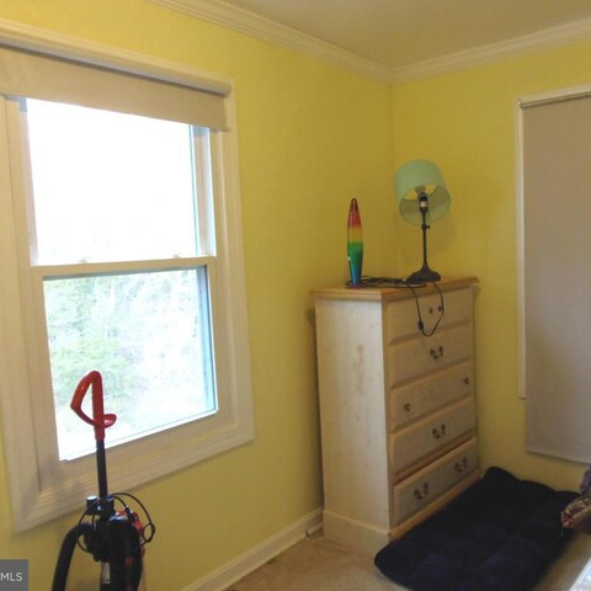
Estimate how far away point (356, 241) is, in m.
2.484
